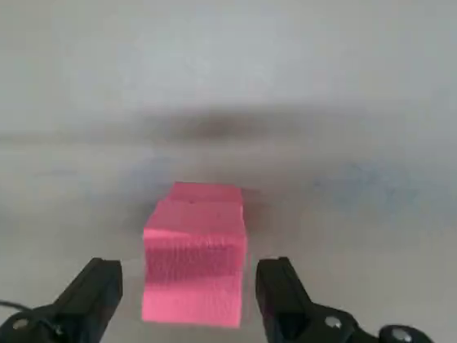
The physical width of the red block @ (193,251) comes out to 0.059 m.
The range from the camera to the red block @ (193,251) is 0.183 m.
